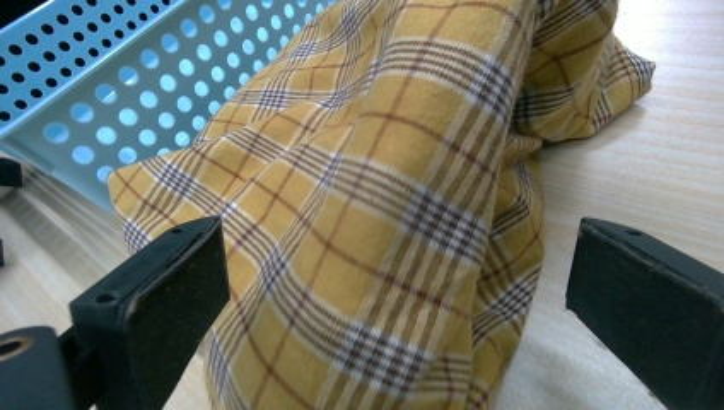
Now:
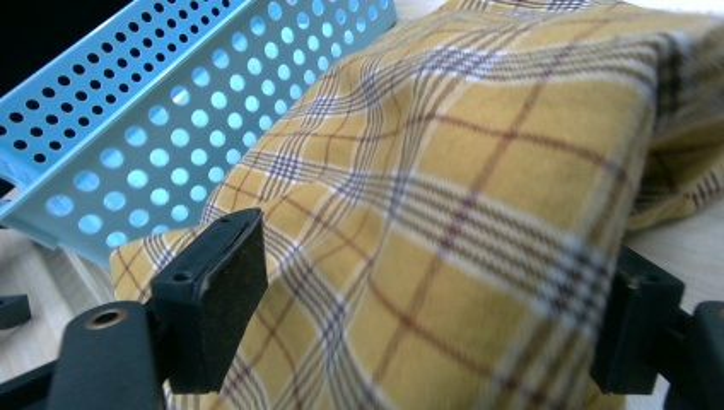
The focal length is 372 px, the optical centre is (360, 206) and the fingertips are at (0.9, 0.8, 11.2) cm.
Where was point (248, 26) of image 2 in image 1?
out of view
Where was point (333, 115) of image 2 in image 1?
[315, 54]
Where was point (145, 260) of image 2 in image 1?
[146, 176]
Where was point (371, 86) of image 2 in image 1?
[351, 19]
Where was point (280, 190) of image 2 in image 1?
[269, 116]
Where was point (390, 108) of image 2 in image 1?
[367, 30]
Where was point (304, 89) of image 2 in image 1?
[290, 39]
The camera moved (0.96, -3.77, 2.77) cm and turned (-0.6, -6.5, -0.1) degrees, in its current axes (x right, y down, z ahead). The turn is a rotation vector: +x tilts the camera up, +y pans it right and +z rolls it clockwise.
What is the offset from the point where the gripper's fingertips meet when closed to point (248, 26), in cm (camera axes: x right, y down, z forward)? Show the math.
Same point in image 1: out of view, so can't triangulate
Estimated depth ≈ 20.4 cm
Right of the camera = (x - centre x) × depth / focal length = (248 - 360) × 20.4 / 372 = -6.1 cm
Down from the camera = (y - centre y) × depth / focal length = (26 - 206) × 20.4 / 372 = -9.9 cm
Offset = (right, down, depth) - fingertips = (-6.1, -9.9, 20.4) - (0.9, 0.8, 11.2) = (-7.0, -10.7, 9.2) cm
Is that point where the fingertips would close? no
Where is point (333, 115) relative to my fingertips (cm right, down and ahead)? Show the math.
Same point in image 1: (315, 54)
Lens distortion: small
With the camera's turn undone = (315, 54) rotated by (0.6, 6.5, 0.1) degrees = (358, 51)
Parallax in y = 51 - 115 = -64 px
Pixels from centre = 51 - 206 = -155 px
Depth = (focal length × move down - pixels from centre × move ahead) / parallax = (372 × (-3.77) - (-155) × 2.77) / (-64) = (-1402.44 - (-429.35)) / (-64) = -973.09 / (-64) = 15.2 cm
Right of the camera = (x - centre x) × depth / focal length = (333 - 360) × 15.2 / 372 = -1.1 cm
Down from the camera = (y - centre y) × depth / focal length = (115 - 206) × 15.2 / 372 = -3.7 cm
Offset = (right, down, depth) - fingertips = (-1.1, -3.7, 15.2) - (0.9, 0.8, 11.2) = (-2.0, -4.5, 4.0) cm
Is that point where the fingertips would close? no
